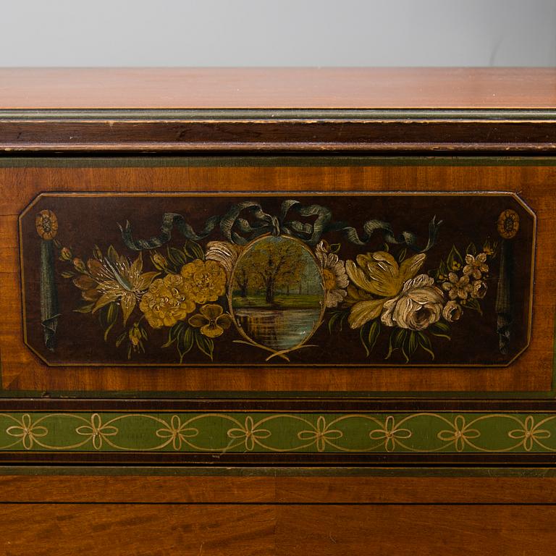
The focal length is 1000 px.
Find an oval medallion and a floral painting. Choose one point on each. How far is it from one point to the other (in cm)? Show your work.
Oval medallion: at (276, 292), depth ≈ 70.9 cm
Floral painting: at (276, 280), depth ≈ 70.8 cm
Difference in the image plane ≈ 0.9 cm
Depth difference = 70.9 − 70.8 = 0.1 cm
Straight-line distance = √(difference in the image plane² + depth difference²) = √(0.9² + 0.1²) = 0.9 cm
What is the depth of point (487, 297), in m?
0.712
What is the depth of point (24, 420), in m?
0.733
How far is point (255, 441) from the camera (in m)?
0.736
